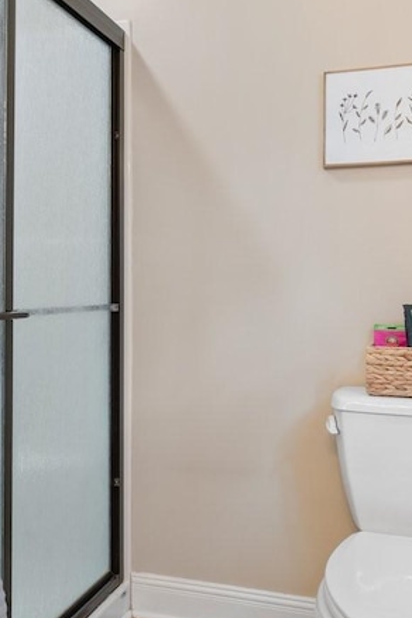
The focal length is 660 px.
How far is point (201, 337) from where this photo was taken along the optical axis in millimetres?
2128

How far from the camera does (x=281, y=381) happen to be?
2.05 metres

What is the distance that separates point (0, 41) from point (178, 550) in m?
1.60

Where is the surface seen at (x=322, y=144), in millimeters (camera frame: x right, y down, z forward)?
(351, -498, 1962)

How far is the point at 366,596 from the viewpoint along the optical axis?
1384 mm

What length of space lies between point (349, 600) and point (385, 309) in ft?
2.76

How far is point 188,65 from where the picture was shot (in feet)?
6.88

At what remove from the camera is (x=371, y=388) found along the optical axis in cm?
180

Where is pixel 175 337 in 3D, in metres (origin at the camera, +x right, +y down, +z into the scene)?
(-0.10, 0.09, 2.16)

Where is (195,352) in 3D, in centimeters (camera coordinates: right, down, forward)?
(-3, 13, 214)

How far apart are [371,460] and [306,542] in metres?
0.46

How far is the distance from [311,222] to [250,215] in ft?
0.63

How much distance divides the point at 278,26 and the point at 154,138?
527mm

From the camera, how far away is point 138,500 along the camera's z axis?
7.32 ft

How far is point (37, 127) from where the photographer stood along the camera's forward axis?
66.0 inches

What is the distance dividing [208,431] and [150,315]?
416mm

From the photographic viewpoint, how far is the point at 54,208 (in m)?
1.77

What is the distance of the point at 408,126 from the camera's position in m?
1.87

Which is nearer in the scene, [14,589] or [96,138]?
[14,589]

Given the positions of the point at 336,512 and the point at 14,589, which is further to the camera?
the point at 336,512
